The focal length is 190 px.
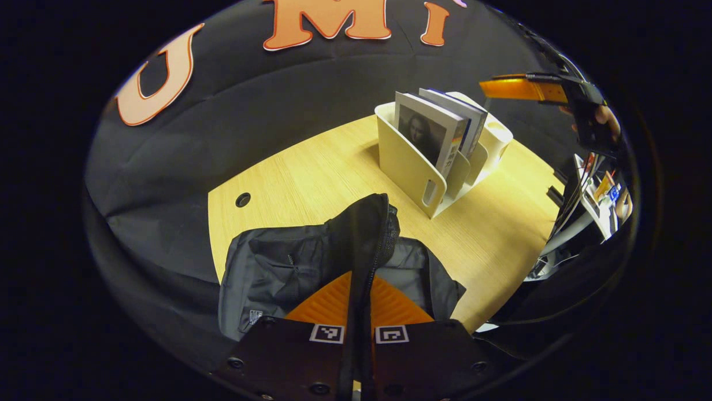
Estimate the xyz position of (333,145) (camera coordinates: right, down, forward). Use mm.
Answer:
(-75, -209, 593)

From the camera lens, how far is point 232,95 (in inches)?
12.52

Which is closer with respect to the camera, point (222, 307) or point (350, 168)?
point (222, 307)

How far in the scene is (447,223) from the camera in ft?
1.284

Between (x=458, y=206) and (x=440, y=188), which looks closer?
(x=440, y=188)

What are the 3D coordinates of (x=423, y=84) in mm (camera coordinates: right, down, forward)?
(290, -571, 616)

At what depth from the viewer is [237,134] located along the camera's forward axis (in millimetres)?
428

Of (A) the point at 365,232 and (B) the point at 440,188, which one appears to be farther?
(B) the point at 440,188

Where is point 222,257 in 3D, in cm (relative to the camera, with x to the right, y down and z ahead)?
(-34.8, 16.6, 36.9)

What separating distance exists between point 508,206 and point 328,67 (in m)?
0.681

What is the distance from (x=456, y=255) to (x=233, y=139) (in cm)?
67.8

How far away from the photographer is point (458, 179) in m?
0.375

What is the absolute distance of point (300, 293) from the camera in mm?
279

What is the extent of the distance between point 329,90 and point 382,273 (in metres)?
0.580

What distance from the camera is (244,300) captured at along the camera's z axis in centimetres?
24.9

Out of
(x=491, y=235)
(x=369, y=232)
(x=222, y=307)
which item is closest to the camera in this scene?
(x=369, y=232)

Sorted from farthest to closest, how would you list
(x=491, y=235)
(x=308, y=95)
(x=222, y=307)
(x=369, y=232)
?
(x=308, y=95) > (x=491, y=235) > (x=222, y=307) > (x=369, y=232)

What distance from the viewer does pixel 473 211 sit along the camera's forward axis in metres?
0.401

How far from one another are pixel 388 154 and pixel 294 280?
37.5 cm

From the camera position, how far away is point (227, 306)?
222 millimetres

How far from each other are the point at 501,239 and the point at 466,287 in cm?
16.9

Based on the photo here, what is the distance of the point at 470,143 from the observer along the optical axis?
320 millimetres

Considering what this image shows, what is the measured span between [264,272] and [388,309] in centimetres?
30.4
